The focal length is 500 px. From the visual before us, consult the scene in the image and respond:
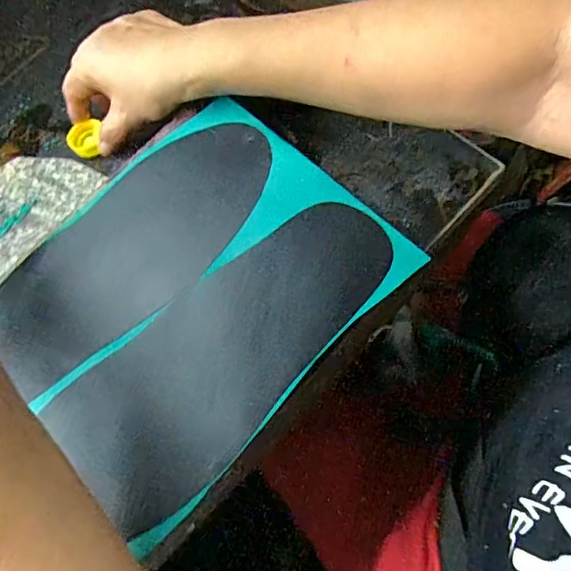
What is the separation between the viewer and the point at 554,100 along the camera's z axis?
0.264 meters

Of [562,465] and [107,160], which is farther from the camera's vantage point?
[107,160]

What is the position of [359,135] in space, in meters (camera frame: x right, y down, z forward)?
(0.056, -0.114, 0.376)

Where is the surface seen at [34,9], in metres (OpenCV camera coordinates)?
(-0.247, -0.271, 0.487)

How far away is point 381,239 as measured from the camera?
30.2cm

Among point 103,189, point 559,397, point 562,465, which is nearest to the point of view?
point 562,465

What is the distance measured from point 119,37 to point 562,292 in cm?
40.4

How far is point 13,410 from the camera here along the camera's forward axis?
219 mm

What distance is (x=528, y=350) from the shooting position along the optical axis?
41.4cm

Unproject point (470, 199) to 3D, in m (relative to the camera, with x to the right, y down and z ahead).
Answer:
(0.129, -0.060, 0.346)

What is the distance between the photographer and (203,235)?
1.256 feet

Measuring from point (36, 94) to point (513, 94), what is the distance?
0.396 meters

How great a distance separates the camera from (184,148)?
1.167 feet

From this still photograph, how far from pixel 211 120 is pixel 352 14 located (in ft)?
0.382

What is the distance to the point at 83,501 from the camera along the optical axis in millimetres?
223

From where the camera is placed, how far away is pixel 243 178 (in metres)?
0.370

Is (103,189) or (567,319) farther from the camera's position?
(567,319)

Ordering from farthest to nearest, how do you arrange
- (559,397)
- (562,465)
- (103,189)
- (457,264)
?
(457,264), (559,397), (103,189), (562,465)

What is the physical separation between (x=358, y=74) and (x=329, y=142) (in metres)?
0.083

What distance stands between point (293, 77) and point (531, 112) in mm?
141

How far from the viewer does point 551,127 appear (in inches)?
10.79

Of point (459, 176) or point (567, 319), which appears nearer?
point (459, 176)
